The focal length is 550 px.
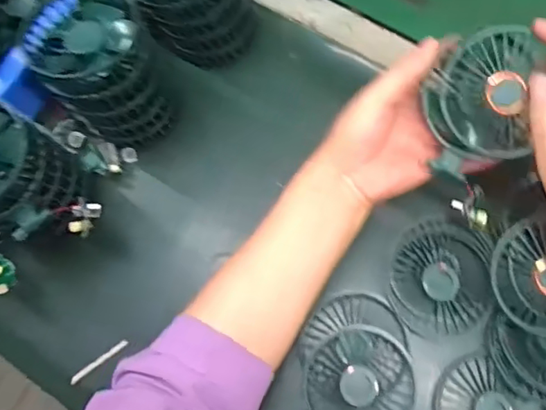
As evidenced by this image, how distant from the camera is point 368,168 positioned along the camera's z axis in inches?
15.76

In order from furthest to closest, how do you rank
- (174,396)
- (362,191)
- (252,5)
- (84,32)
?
(252,5), (84,32), (362,191), (174,396)

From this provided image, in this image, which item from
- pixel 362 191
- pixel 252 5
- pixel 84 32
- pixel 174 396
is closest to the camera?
pixel 174 396

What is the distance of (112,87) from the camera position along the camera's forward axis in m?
0.432

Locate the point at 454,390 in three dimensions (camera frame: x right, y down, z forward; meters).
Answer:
(0.145, 0.149, 0.443)

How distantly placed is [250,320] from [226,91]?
0.237m

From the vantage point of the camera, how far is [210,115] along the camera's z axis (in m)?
0.539

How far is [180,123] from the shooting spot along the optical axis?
20.89 inches

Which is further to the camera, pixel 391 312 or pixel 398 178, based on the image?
pixel 391 312

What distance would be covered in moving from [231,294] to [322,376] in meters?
0.118

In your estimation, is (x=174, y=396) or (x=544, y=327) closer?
(x=174, y=396)

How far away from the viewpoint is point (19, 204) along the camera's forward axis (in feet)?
1.395

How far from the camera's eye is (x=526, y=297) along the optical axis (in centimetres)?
41.5

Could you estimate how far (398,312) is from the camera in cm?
45.7

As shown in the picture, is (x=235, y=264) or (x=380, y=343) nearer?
(x=235, y=264)

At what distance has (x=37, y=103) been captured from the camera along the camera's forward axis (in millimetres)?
521

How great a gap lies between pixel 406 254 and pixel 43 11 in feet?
1.184

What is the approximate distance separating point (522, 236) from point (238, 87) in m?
0.291

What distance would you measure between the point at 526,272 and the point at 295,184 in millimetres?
191

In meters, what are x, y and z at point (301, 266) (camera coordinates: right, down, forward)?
(0.021, 0.044, 0.402)

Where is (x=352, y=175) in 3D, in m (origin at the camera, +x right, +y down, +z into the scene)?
(0.058, -0.022, 0.398)

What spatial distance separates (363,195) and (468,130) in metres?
0.091

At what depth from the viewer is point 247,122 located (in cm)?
55.2
